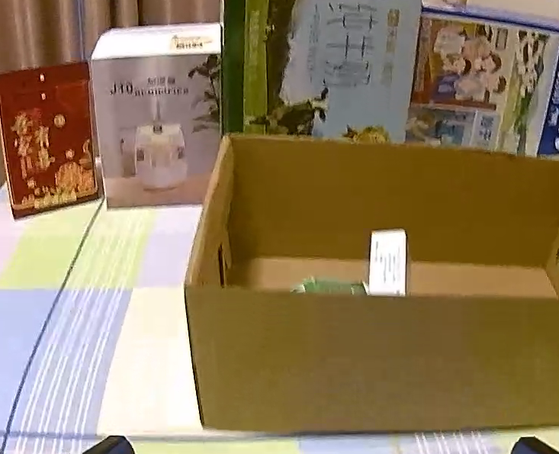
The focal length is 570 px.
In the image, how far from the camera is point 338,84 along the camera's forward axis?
58.9 cm

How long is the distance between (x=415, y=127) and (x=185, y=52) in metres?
0.287

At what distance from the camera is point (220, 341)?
334mm

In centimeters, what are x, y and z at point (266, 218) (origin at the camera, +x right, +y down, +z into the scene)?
(-1.2, -0.8, 53.2)

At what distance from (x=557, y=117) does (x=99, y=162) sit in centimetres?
55.8

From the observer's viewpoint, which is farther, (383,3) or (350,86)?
(350,86)

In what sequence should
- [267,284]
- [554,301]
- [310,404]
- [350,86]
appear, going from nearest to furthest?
[554,301] < [310,404] < [267,284] < [350,86]

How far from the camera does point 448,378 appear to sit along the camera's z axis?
34.8 cm

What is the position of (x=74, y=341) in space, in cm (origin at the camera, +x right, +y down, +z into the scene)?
(-17.6, 9.3, 45.6)

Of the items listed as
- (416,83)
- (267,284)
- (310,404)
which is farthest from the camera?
(416,83)

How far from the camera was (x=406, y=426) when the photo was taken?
0.376 metres

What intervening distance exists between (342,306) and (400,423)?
119mm

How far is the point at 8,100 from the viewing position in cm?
54.9

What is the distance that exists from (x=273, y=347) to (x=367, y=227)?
0.230m

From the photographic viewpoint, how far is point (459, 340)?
1.080 feet

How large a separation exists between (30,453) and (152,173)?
0.343 meters

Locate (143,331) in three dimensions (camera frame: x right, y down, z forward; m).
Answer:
(-0.117, 0.087, 0.471)

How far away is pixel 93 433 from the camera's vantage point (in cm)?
37.7

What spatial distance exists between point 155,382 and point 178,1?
3.972ft

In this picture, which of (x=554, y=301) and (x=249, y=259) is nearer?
(x=554, y=301)

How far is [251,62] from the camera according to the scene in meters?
0.565

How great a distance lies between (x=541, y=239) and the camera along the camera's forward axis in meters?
0.535

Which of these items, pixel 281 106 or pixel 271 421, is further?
pixel 281 106
